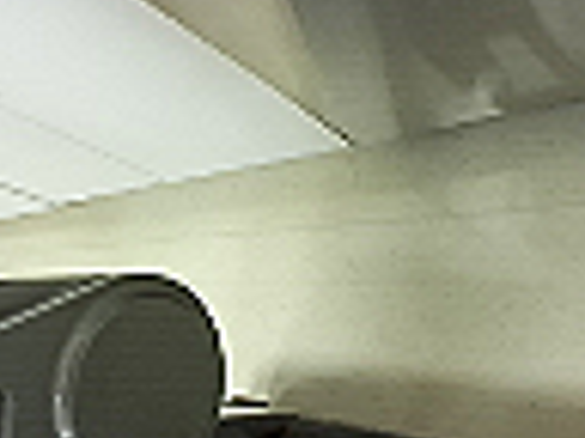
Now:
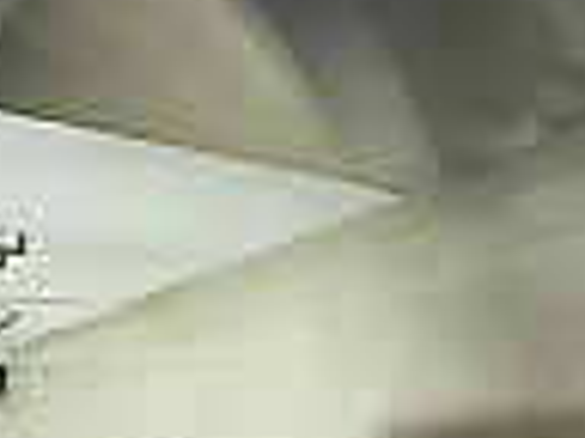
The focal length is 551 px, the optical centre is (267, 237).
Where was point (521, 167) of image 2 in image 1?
[466, 145]
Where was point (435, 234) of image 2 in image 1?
[371, 193]
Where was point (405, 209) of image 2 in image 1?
[351, 166]
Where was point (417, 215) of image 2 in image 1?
[361, 175]
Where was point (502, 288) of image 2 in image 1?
[417, 255]
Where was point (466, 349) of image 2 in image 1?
[367, 306]
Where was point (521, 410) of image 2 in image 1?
[400, 370]
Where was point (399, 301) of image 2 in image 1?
[320, 250]
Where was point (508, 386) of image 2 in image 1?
[396, 346]
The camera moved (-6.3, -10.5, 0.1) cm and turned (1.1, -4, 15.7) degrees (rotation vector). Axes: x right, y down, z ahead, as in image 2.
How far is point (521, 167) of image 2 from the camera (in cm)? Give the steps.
Same point in image 1: (466, 145)
Lens distortion: small
With the camera's turn undone = (466, 145) rotated by (-1.1, 4, -15.7) degrees = (477, 97)
Shift in y = 97 - 167 = -70 px
Pixels from centre = 97 - 237 = -140 px
Depth = (focal length × move down - pixels from centre × move ahead) / shift = (551 × (-10.5) - (-140) × 0.1) / (-70) = (-5785.5 - (-14)) / (-70) = -5771.5 / (-70) = 82.5 cm
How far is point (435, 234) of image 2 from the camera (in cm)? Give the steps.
Same point in image 1: (371, 193)
Lens distortion: small
With the camera's turn undone = (371, 193) rotated by (-1.1, 4, -15.7) degrees = (396, 171)
Shift in y = 171 - 234 = -63 px
Pixels from centre = 171 - 237 = -66 px
Depth = (focal length × move down - pixels from centre × move ahead) / shift = (551 × (-10.5) - (-66) × 0.1) / (-63) = (-5785.5 - (-6.6)) / (-63) = -5778.9 / (-63) = 91.7 cm
